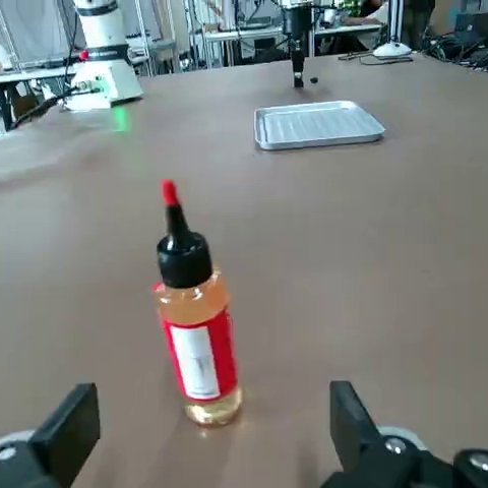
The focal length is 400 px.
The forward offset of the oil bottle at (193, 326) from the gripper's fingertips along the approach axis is 1.7 centimeters.
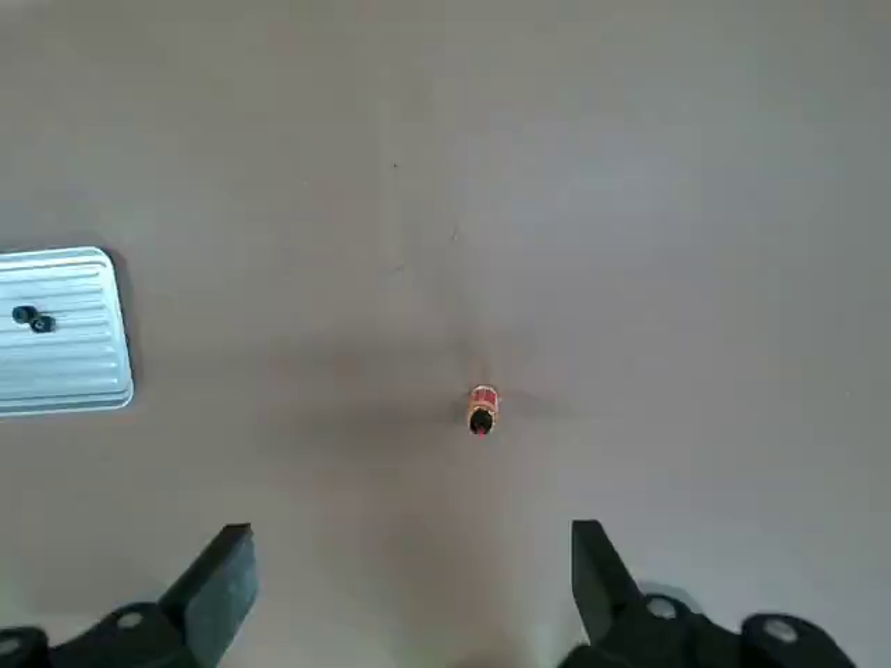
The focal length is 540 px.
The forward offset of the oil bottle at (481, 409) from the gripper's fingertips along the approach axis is 40.4 centimeters.
